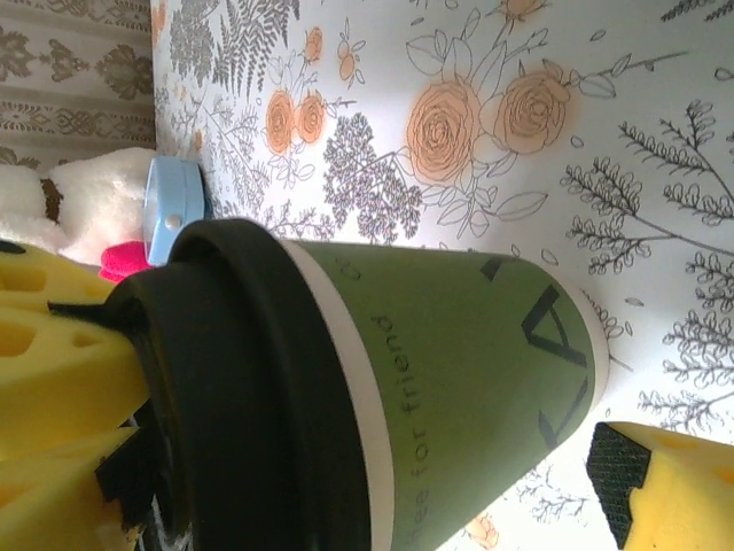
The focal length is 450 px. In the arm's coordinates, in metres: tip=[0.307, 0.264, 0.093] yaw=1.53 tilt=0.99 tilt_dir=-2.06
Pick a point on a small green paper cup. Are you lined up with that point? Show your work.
Small green paper cup: at (460, 357)
Spot straight below the gripper: (582, 373)
Error right in the picture ≈ 0.015 m, after correcting for the viewing angle (in raw pixels, the point is left of the landing spot)
Error up in the picture ≈ 0.021 m
Picture right, in the arm's axes = (cos(yaw), sin(yaw)) = (cos(1.53), sin(1.53)) = (0.041, 0.999)
Picture up, in the arm's axes = (-sin(yaw), cos(yaw)) = (-0.999, 0.041)
Move = error right × picture right + error up × picture up = 0.015 × (0.041, 0.999) + 0.021 × (-0.999, 0.041) = (-0.020, 0.016) m
Goal = tip + move = (0.307, 0.264) + (-0.020, 0.016) = (0.287, 0.280) m
Length of the move = √((-0.020)² + 0.016²) = 0.026 m
Lined up (within 0.02 m)? 0.026 ≥ 0.02, so no
